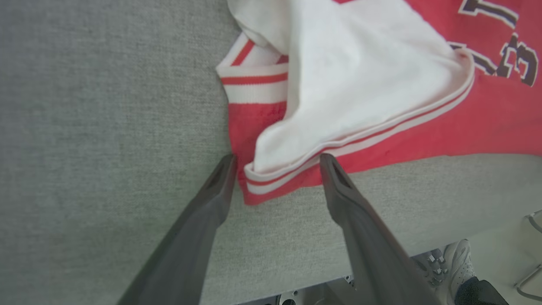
Q1. So how far away from us is the garment near (x=361, y=62) in this picture (cm)? Roughly is fine.
A1. around 10 cm

Q2. Please report the distance between the lens and the spot at pixel (x=191, y=110). Report lengths in cm. Roughly is fine.
A2. around 10 cm

Q3. Give me the range from the camera to the spot at pixel (x=404, y=88). Report lengths in cm. Roughly is fine.
A3. around 11 cm

